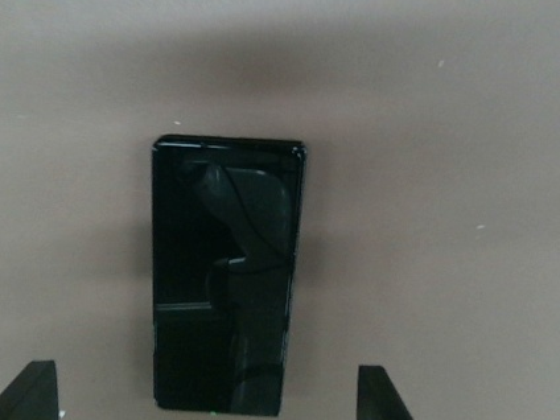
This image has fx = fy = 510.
My fingers need to get to the slim black glossy-faced phone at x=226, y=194. Left or right, up or down, forward or back, by how much each? -> Right 0.002 metres, up 0.049 metres, forward 0.081 metres.
